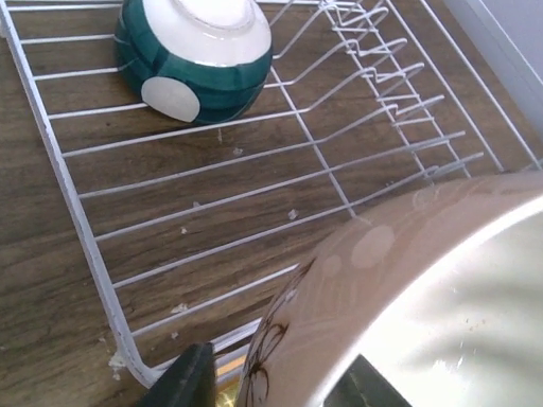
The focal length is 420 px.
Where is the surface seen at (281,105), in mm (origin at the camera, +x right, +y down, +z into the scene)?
(9, -89, 382)

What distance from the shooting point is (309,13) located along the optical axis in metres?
0.471

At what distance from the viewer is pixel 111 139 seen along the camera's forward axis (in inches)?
11.41

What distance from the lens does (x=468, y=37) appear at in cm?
64.1

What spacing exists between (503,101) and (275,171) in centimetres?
43.0

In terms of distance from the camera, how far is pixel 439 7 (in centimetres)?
64.8

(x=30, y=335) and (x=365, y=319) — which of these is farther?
(x=30, y=335)

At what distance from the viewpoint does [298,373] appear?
2.81 inches

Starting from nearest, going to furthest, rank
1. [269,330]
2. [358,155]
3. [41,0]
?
[269,330] < [41,0] < [358,155]

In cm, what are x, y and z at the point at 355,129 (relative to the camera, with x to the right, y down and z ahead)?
(8.3, -7.3, 41.4)

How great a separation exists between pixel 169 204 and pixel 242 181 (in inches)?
2.47

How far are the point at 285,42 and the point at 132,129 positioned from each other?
203mm

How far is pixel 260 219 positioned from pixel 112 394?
0.500ft

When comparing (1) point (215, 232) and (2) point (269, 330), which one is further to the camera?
(1) point (215, 232)

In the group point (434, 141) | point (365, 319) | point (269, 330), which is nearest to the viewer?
point (365, 319)

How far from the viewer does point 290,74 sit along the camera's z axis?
407mm

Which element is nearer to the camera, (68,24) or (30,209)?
(30,209)

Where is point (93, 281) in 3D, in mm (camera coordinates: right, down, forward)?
(-104, 46, 241)

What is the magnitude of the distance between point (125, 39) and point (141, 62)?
0.067ft

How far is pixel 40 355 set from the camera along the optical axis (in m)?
0.212

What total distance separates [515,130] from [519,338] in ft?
1.610

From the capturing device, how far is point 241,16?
0.281 meters

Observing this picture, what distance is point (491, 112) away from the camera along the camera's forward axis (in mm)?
561
